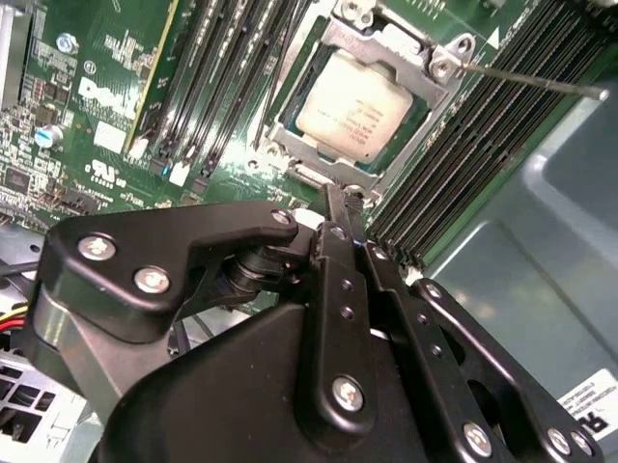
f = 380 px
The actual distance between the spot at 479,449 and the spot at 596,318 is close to 9.9 centimeters.
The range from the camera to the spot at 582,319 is 13.7 centimeters.
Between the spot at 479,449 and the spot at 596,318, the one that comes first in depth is the spot at 479,449.
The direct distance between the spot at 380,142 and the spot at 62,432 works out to 22.1 centimeters.
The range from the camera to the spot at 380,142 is 17.9 centimeters.
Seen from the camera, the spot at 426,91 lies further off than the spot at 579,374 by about 3.8 centimeters.
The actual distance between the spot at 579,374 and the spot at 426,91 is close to 12.4 centimeters.
